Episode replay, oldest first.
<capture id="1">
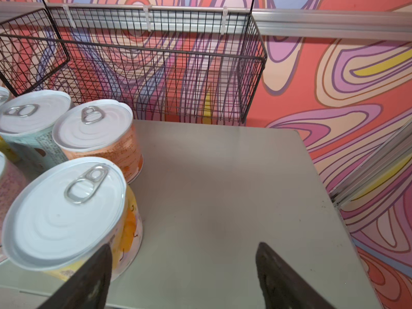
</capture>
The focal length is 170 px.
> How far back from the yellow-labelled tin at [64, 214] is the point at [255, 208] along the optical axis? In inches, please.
3.4 inches
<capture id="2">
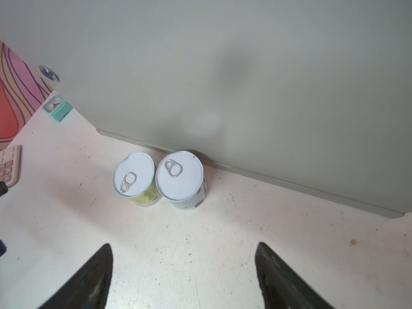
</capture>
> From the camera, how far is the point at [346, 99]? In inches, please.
5.4 inches
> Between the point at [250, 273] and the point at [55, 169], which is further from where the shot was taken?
the point at [55, 169]
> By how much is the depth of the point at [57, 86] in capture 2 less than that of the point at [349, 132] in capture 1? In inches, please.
9.4 inches
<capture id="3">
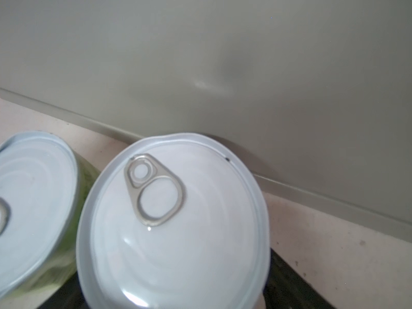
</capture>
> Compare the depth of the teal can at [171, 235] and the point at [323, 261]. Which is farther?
the point at [323, 261]
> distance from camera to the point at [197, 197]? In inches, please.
2.8 inches
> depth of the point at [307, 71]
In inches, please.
2.2 inches
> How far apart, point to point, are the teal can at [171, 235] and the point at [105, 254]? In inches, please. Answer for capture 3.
1.0 inches
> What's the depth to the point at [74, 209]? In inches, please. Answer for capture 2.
12.5 inches
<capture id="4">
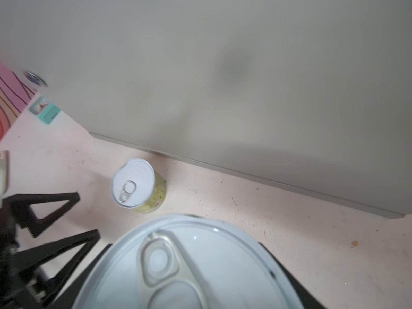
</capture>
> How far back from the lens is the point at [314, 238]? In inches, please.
10.5 inches
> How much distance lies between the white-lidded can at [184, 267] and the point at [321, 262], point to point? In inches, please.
10.2 inches
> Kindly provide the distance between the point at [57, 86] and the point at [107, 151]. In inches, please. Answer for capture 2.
6.1 inches
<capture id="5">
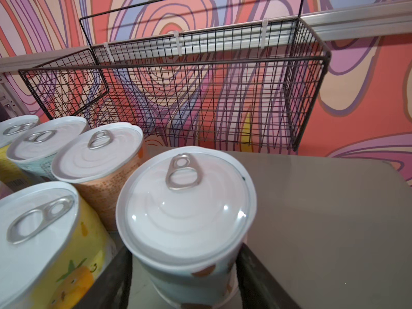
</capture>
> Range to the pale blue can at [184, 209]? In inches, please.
3.1 inches
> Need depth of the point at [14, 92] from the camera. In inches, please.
19.1 inches
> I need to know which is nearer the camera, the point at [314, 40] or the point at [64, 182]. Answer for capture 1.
the point at [64, 182]
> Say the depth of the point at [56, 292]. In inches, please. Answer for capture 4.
6.4 inches
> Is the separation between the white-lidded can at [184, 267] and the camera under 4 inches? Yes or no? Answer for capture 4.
yes
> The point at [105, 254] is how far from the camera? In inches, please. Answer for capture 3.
2.4 inches
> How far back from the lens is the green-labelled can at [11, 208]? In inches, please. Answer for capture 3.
2.7 inches
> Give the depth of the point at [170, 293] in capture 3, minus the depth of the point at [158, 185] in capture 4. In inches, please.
-8.2 inches
